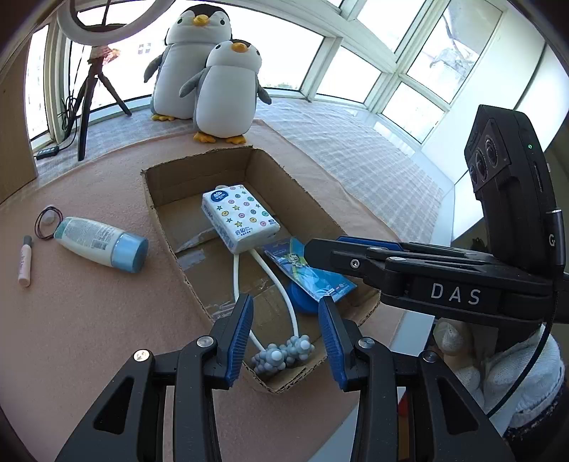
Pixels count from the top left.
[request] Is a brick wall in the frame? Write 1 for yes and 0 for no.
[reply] 0
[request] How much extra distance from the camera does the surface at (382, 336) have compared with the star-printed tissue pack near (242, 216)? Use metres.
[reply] approximately 0.045 m
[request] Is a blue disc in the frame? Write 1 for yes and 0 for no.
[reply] 1
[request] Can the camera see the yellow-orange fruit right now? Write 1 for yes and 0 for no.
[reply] 0
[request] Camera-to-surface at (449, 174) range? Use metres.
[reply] approximately 1.187 m
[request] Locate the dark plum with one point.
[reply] I don't see the dark plum anywhere in the frame.
